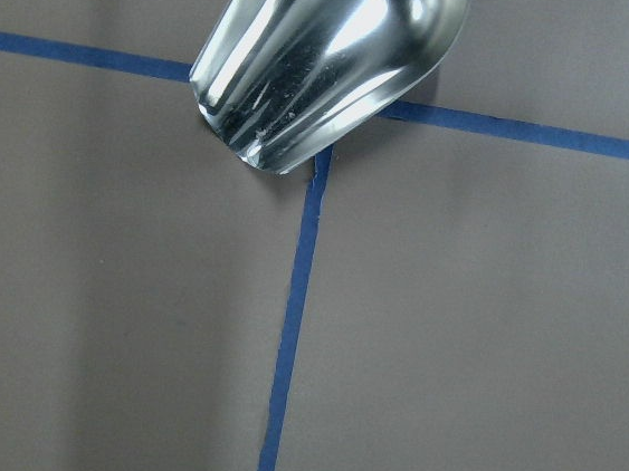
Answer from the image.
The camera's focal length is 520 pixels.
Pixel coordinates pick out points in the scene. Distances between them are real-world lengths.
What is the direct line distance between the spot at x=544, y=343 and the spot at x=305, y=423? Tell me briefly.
roughly 14.8 centimeters
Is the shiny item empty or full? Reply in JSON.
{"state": "empty"}
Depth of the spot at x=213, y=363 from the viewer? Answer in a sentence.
It's roughly 30.3 centimeters from the lens.
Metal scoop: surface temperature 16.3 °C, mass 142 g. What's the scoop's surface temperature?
16.3 °C
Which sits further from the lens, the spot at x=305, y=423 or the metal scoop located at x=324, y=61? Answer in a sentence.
The spot at x=305, y=423 is the farther one.
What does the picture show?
A shiny metal scoop lies on a grey surface marked with blue lines.
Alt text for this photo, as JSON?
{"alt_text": "Metal scoop resting on a grey surface where blue lines meet"}
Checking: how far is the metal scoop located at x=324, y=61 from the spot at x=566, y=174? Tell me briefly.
Estimated: 14.9 centimeters.
